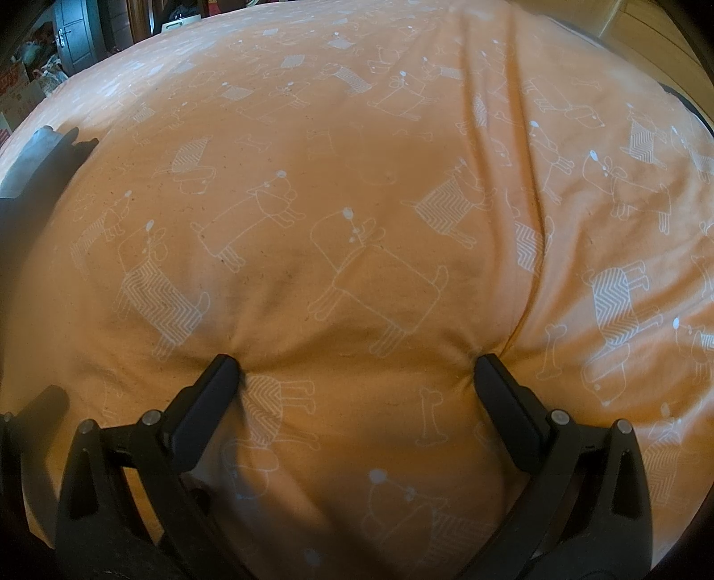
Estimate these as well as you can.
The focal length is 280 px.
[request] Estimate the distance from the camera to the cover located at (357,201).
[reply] 12.6 centimetres
